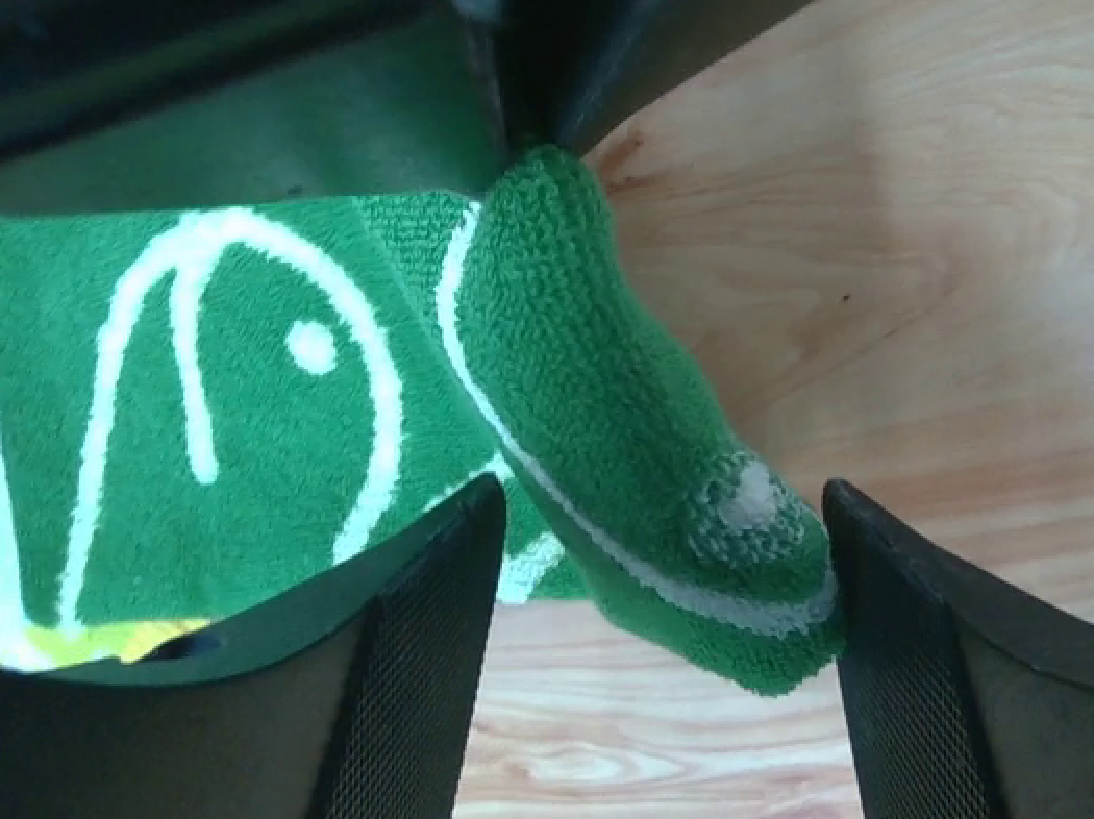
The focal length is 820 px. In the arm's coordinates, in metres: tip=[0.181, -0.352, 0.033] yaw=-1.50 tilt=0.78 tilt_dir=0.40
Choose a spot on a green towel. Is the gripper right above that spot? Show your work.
Green towel: at (238, 392)
Going straight down, the gripper lands at: (694, 477)
Gap right in the image ≈ -0.101 m
Gap up in the image ≈ 0.015 m
Image right, in the arm's axes = (cos(yaw), sin(yaw)) = (cos(-1.50), sin(-1.50)) = (0.071, -0.997)
Image up, in the arm's axes = (-sin(yaw), cos(yaw)) = (0.997, 0.071)
Move = gap right × image right + gap up × image up = -0.101 × (0.071, -0.997) + 0.015 × (0.997, 0.071) = (0.008, 0.102) m
Target = tip + move = (0.181, -0.352) + (0.008, 0.102) = (0.189, -0.250) m
Distance to move = √(0.008² + 0.102²) = 0.102 m
Lined up (within 0.02 m)? 0.102 ≥ 0.02, so no
